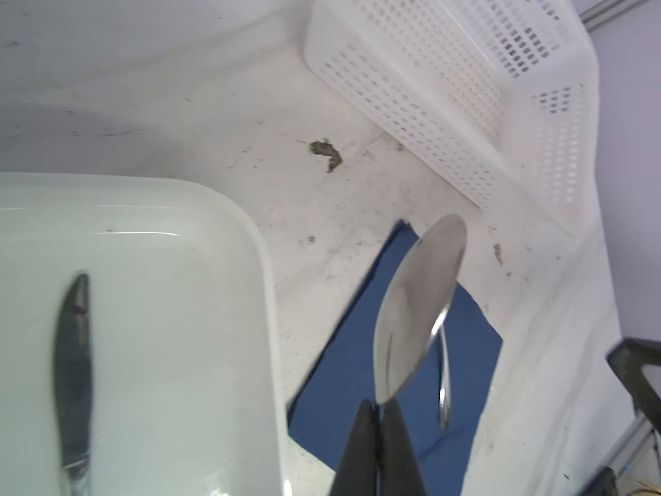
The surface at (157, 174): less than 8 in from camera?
no
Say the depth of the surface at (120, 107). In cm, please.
about 23.3 cm
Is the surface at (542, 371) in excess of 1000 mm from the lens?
no
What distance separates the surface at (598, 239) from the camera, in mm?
about 559 mm
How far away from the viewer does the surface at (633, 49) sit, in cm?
about 54.5 cm
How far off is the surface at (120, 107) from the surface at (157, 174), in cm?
about 4.4 cm
